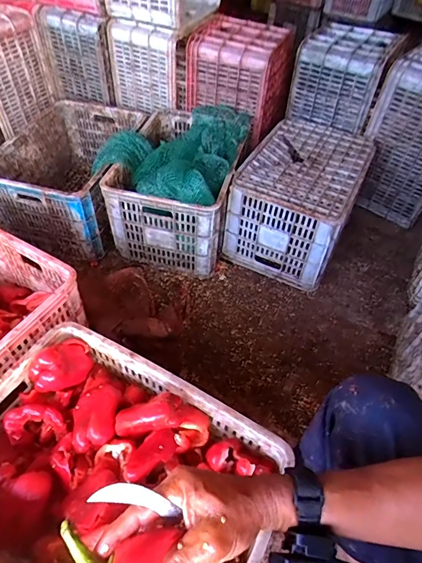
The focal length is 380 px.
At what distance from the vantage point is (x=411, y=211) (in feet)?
4.445

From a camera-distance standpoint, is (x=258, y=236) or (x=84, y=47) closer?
(x=258, y=236)

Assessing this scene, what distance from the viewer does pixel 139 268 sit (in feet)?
3.992

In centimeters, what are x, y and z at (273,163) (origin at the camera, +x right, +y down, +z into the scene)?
(20.4, -38.5, 122.2)

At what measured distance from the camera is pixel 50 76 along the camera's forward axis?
1.566 meters

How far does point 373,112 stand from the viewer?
4.153 feet

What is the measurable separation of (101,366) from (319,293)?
2.359 ft

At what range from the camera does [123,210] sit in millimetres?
1090

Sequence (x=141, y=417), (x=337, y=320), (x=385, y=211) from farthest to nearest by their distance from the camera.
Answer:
1. (x=385, y=211)
2. (x=337, y=320)
3. (x=141, y=417)

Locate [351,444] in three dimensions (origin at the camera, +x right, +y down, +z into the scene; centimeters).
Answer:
(16.2, 18.8, 43.2)

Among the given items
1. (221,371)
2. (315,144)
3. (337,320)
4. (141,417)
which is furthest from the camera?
(315,144)

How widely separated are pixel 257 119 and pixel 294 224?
0.506 m

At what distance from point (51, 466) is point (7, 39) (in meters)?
1.464

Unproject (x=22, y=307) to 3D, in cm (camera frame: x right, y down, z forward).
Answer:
(-49.3, 6.8, 97.9)

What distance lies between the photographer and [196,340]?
3.498 feet

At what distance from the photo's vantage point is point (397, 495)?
1.132 feet

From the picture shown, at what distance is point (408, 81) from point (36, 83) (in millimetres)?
1391

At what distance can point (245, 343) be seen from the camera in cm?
107.2

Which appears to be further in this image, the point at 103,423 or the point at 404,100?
the point at 404,100

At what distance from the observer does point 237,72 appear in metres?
1.259

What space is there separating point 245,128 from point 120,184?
454 millimetres

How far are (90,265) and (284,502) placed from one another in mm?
1032

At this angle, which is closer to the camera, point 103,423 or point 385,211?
point 103,423
